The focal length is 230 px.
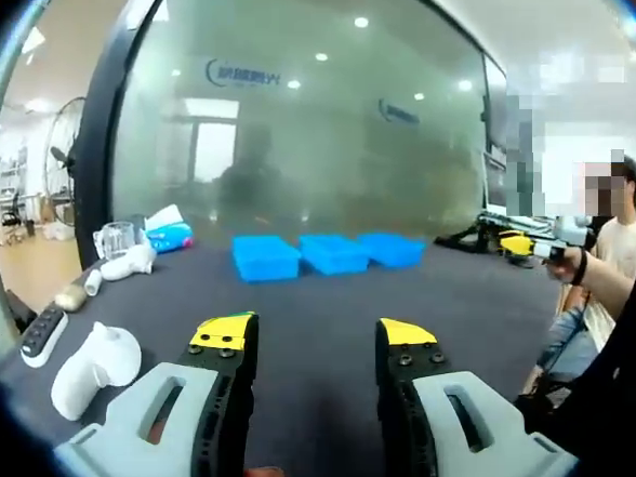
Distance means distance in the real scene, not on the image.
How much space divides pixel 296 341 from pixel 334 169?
61.7 centimetres

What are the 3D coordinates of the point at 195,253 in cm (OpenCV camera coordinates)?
(-31.4, 4.3, 52.8)

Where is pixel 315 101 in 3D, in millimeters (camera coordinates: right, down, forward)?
(-10, -454, 665)

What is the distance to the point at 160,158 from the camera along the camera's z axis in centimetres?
52.2

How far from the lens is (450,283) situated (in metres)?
0.444

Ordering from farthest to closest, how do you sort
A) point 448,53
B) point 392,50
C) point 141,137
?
point 448,53, point 392,50, point 141,137

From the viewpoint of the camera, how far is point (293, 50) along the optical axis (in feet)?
1.912

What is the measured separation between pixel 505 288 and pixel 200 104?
95.1cm

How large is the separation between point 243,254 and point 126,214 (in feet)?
1.503

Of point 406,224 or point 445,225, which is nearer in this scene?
point 406,224

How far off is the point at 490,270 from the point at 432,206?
21.54 inches

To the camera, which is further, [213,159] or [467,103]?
[467,103]

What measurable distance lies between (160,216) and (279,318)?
427 mm

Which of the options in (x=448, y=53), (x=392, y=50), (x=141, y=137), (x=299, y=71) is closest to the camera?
(x=141, y=137)

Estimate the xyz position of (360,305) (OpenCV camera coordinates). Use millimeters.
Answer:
(69, 110, 359)

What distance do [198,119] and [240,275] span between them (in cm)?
47.0

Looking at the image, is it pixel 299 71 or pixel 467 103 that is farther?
pixel 467 103

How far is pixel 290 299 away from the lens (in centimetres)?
36.7

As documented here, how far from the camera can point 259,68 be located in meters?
0.562

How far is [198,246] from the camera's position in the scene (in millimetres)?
590

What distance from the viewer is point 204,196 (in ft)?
1.993

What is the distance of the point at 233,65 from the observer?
0.526 metres

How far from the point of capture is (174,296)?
313 millimetres
